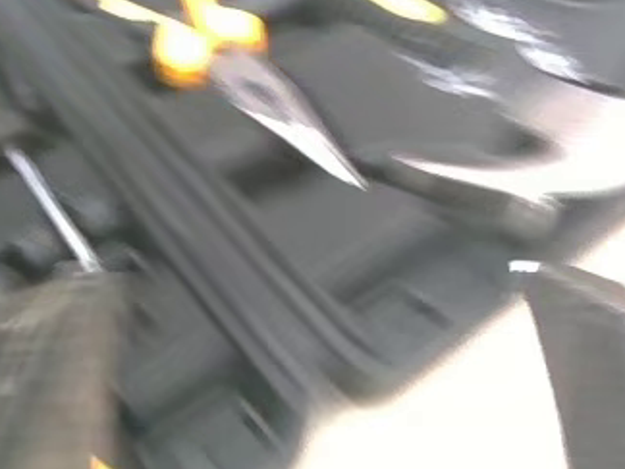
Not the pixel distance, the real one: how far is the spot at pixel [178, 385] from the spot at pixel [76, 107]?
Options: 10.0cm | 21.5cm | 4.7cm
10.0cm
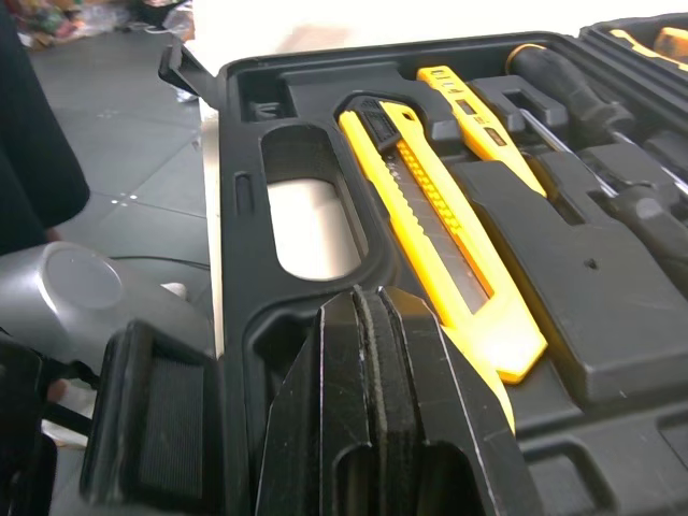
Not the pixel distance, the real one: how far is the spot at pixel [563, 449] from the spot at pixel [311, 153]?
Options: 55.2cm | 21.2cm | 13.1cm | 34.2cm
13.1cm
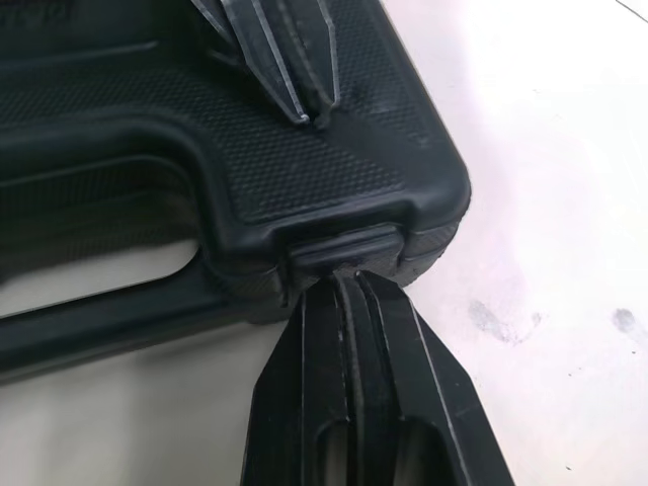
Not the pixel distance, the real one: how far is the spot at pixel [190, 140] from the spot at pixel [600, 340]?
Options: 6.0cm | 8.8cm | 4.1cm | 12.9cm
12.9cm
